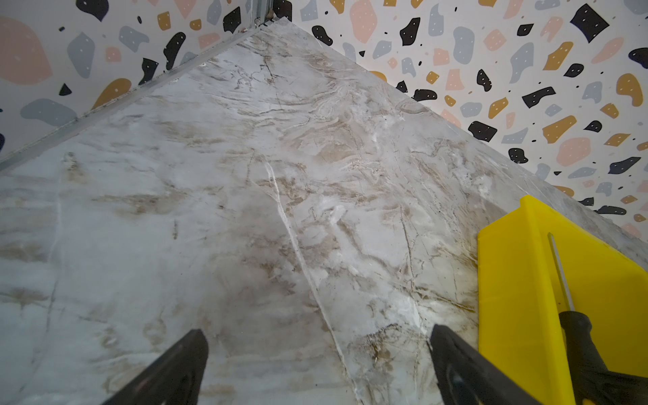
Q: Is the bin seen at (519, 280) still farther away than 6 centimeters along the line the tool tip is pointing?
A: yep
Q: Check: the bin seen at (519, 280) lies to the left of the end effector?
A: nope
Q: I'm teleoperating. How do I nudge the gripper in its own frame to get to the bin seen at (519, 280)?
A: right 20.2 centimeters; down 7.1 centimeters; forward 11.2 centimeters
